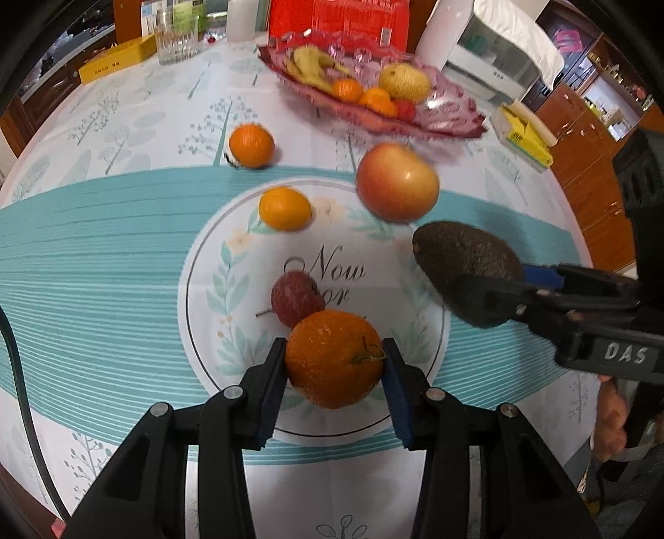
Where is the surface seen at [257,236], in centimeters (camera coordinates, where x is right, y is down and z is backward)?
(-5.3, -3.2, -17.9)

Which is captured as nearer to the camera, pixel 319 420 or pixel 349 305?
pixel 319 420

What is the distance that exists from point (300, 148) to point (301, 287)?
0.15 meters

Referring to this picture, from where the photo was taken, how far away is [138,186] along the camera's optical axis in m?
0.17

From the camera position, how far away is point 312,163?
21.6 centimetres

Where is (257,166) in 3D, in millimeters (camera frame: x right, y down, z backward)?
(-60, -95, -190)

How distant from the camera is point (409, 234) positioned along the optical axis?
212mm

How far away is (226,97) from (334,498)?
0.41m

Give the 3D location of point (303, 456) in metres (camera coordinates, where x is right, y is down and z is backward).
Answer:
(-0.017, 0.112, -0.134)

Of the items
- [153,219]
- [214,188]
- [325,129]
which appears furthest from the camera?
[325,129]

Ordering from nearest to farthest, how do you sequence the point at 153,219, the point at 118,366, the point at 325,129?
the point at 118,366
the point at 153,219
the point at 325,129

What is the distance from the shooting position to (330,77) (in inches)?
10.66

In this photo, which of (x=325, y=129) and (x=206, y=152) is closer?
(x=206, y=152)

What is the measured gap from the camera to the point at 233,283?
163 millimetres

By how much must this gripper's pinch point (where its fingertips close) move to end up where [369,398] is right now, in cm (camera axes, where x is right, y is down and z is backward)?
(2.6, 4.4, -2.7)

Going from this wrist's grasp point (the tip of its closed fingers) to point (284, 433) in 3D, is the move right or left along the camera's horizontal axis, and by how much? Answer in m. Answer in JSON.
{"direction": "left", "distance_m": 0.028}

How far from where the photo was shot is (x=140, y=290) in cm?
14.4

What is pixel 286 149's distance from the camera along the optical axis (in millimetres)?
217

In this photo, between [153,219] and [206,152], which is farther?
[206,152]

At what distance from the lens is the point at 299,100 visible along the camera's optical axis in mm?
253

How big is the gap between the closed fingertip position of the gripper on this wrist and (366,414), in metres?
0.06

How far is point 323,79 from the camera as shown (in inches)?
7.68

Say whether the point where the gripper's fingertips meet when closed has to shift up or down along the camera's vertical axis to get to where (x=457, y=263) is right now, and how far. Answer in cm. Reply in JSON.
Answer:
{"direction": "up", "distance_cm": 4.4}

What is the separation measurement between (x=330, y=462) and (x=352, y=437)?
2.3 centimetres

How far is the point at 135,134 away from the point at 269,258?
0.23m

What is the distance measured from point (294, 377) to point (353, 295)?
9.1 centimetres

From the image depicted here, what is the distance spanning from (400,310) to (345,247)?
0.206ft
